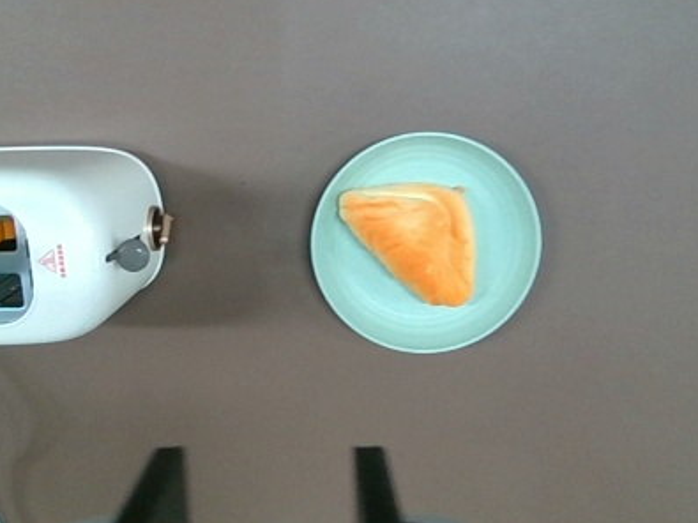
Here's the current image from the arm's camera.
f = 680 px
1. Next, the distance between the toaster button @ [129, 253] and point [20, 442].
323 mm.
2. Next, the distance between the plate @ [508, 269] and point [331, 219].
162 mm.
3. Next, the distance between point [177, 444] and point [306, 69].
383 mm.
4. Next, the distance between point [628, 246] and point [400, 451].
285 mm.
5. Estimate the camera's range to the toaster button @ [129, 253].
485 mm.
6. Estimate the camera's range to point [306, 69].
580 mm.
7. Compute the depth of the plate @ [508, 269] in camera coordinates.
609 mm.
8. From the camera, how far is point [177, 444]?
675 mm.
